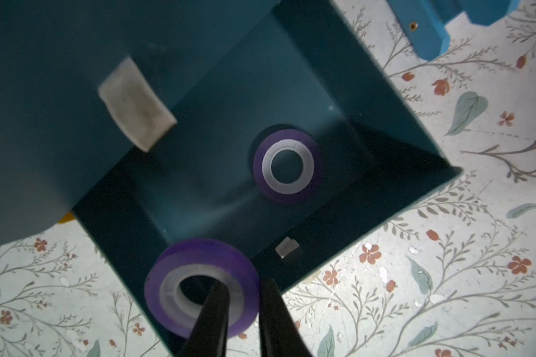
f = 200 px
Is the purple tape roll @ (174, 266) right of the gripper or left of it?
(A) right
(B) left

B

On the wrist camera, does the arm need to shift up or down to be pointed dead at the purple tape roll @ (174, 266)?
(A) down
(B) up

B

